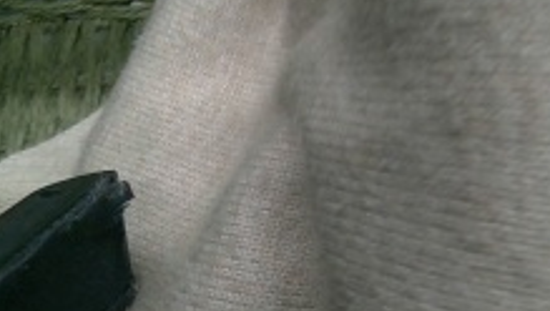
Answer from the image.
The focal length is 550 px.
**Question:** How far off is the beige cloth at x=503, y=194 from whoever took this picture? Tell me briefly.
**Answer:** Depth: 0.049 m.

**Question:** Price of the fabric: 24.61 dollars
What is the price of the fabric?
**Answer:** The price of the fabric is 24.61 dollars.

**Question:** Distance from camera: which is greater, the point at x=272, y=292 or the point at x=428, y=68? Tell me briefly.
**Answer:** Looks like the point at x=272, y=292.

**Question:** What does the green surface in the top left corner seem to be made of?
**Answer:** It seems to be made of coarse woven fibres.

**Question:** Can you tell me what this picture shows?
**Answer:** It shows a close-up of folded, light beige knit fabric with a dark gripper tip at the lower left and a green woven-looking surface at the upper left.

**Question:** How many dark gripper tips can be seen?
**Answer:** One dark gripper tip can be seen.

